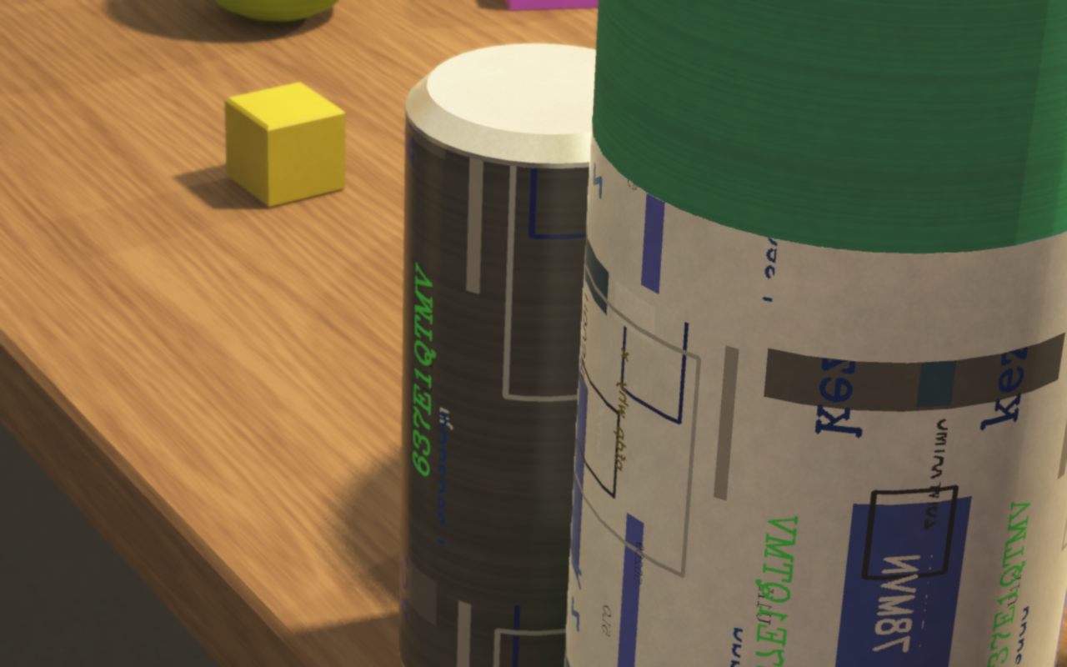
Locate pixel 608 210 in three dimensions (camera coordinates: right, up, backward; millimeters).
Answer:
(12, 20, -400)

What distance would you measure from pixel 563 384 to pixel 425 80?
6.4cm

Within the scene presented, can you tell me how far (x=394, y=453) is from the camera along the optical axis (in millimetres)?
618

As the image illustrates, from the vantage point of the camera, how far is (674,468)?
402 mm

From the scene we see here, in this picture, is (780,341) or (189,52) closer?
(780,341)

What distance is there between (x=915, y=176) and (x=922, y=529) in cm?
6.1

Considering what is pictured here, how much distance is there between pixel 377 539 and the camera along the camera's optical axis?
0.583 meters

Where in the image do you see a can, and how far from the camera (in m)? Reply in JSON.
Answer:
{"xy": [492, 353], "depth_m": 0.477}

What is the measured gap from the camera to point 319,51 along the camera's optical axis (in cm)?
85.0

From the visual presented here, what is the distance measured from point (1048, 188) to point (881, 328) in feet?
0.106

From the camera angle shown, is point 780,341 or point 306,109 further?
point 306,109

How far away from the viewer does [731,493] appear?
39.7cm

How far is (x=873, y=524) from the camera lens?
39.4cm

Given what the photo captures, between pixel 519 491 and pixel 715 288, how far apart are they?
0.385 feet

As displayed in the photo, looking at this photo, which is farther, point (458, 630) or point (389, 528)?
point (389, 528)

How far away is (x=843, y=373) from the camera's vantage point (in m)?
0.381

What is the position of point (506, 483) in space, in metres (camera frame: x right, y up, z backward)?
(-0.005, -0.029, -0.489)

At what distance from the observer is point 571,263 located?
0.467 meters
